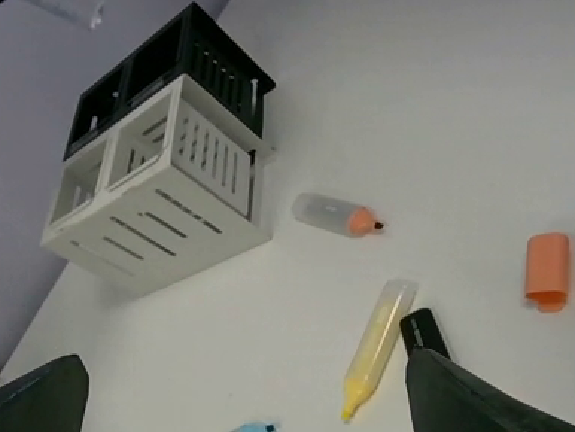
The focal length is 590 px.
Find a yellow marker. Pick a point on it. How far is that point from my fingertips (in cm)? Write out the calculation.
Where the fingertips would meet: pixel (245, 363), depth ≈ 14.9 cm
Yellow marker: pixel (380, 334), depth ≈ 40.4 cm
Ahead = object depth - fingertip depth = 40.4 - 14.9 = 25.5 cm
Right of the fingertips ≈ 8.3 cm
Down from the fingertips ≈ 1.3 cm
Distance = √(ahead² + right² + down²) = √(25.5² + 8.3² + 1.3²) = 26.8 cm
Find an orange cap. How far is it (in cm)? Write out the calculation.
Location: (547, 261)
Opposite edges: (545, 312), (550, 233)
Span in pixels = √((550 - 545)² + (312 - 233)²) = 79 px
True span ≈ 4.6 cm
Depth = focal length × true span / span in pixels = 590 × 4.6 / 79 = 34.4 cm
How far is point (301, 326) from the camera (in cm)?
47.0
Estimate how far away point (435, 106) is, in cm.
47.7
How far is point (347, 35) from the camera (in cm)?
60.6
